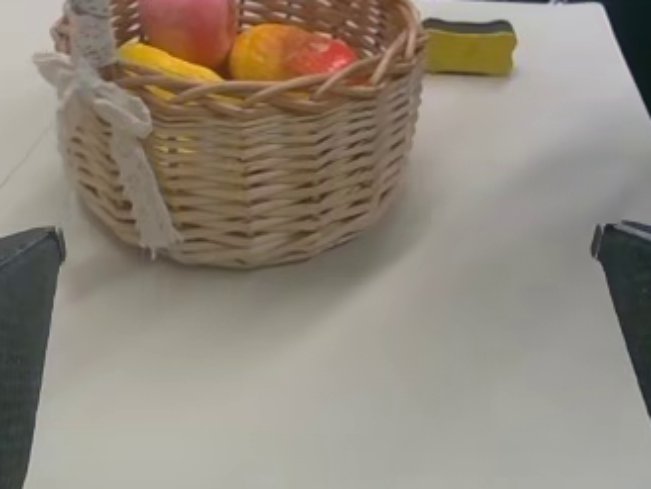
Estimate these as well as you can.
Q1. For this image, determine the depth of the spot at pixel (x=325, y=361).
A. 34 centimetres
B. 21 centimetres
A1. A. 34 centimetres

Q2. Tell me: the spot at pixel (x=151, y=18) or the spot at pixel (x=86, y=385), which is nearer the camera?
A. the spot at pixel (x=86, y=385)
B. the spot at pixel (x=151, y=18)
A2. A. the spot at pixel (x=86, y=385)

Q3. the depth at the spot at pixel (x=475, y=64)?
A. 34 centimetres
B. 58 centimetres
C. 97 centimetres
D. 20 centimetres
A3. B. 58 centimetres

Q4. Depth of the spot at pixel (x=278, y=408) from the viewer?
A. 19 centimetres
B. 32 centimetres
C. 95 centimetres
D. 55 centimetres
A4. B. 32 centimetres

Q5. how far is it the spot at pixel (x=325, y=361) to the spot at pixel (x=475, y=64)
A. 64 centimetres
B. 32 centimetres
A5. B. 32 centimetres

Q6. The spot at pixel (x=345, y=198) and the spot at pixel (x=86, y=385): distance?
A. 66 centimetres
B. 141 centimetres
C. 31 centimetres
D. 15 centimetres
A6. D. 15 centimetres

